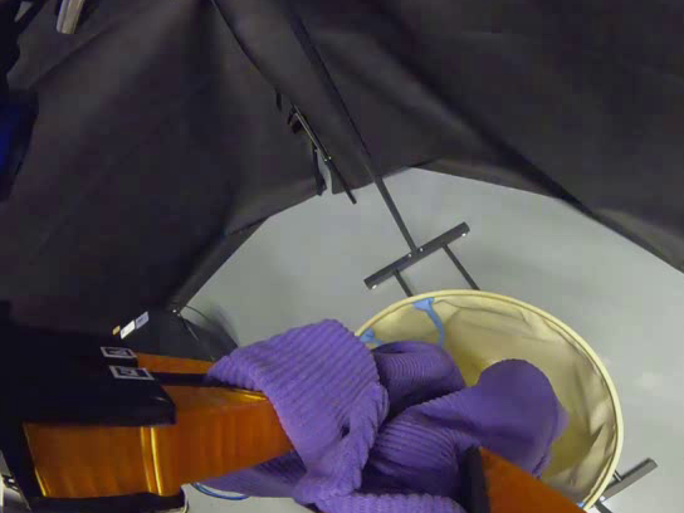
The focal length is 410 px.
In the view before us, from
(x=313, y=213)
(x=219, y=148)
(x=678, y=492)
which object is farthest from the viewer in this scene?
(x=313, y=213)

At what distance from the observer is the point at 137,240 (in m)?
1.170

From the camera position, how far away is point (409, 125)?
105.3 cm

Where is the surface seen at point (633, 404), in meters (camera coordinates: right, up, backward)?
(0.632, -0.382, -0.665)

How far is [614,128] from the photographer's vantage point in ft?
1.973

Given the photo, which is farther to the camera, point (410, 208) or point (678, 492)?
point (410, 208)

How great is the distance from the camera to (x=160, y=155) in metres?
1.031

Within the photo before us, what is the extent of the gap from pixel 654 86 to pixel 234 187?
118.1 centimetres

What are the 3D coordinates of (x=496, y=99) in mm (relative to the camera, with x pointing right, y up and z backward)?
(313, 393, -764)

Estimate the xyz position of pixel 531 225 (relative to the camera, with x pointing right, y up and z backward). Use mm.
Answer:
(499, 98, -980)

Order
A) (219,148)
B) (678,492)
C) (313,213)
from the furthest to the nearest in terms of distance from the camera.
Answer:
(313,213)
(219,148)
(678,492)

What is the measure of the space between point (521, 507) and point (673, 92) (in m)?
0.711

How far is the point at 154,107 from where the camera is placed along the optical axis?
3.017ft

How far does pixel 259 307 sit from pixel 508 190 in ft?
2.825

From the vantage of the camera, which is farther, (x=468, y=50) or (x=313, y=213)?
(x=313, y=213)

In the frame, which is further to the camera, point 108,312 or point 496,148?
point 108,312

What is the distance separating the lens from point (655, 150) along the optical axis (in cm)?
56.2

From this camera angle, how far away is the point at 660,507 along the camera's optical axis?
50.7cm

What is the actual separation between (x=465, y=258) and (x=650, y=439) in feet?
2.331

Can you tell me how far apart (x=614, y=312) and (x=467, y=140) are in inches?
24.38

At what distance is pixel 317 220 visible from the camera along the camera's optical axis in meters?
1.329

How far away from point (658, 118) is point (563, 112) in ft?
0.651

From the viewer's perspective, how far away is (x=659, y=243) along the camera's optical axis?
730 mm
